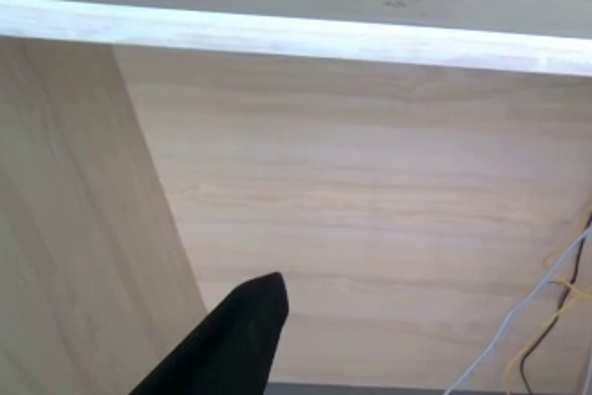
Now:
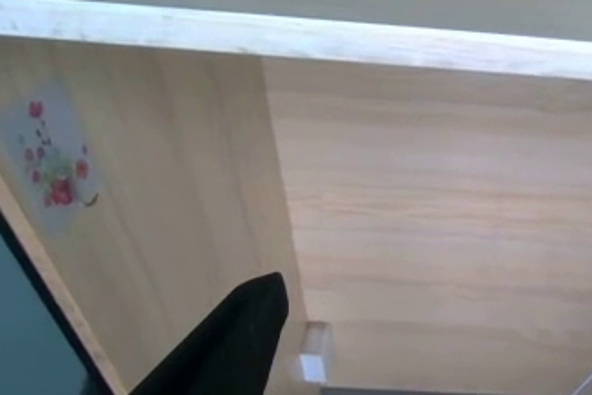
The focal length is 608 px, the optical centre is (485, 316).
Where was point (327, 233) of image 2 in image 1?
[210, 224]
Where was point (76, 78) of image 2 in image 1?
out of view
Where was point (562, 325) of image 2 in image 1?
[460, 317]
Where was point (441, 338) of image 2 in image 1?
[342, 330]
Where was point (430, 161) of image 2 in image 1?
[297, 151]
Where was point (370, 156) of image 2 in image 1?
[238, 146]
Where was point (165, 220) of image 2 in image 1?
out of view
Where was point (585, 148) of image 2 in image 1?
[448, 137]
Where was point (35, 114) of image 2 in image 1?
out of view
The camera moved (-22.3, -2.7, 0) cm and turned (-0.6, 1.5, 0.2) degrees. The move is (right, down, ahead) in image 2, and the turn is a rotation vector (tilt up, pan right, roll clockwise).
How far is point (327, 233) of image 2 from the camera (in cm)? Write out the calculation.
In image 1: (210, 224)
Lens distortion: small
With the camera's turn undone = (210, 224) rotated by (0.6, -1.5, -0.2) degrees = (190, 217)
Shift in x = 190 - 327 = -137 px
Pixels from centre = 190 - 485 = -295 px
Depth = (focal length × move right - pixels from centre × move ahead) / shift = (608 × (-22.3) - (-295) × 0) / (-137) = (-13558.4 - 0) / (-137) = -13558.4 / (-137) = 99.0 cm
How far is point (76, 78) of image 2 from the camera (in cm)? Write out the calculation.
In image 1: out of view, so can't triangulate
Estimated depth ≈ 40.0 cm
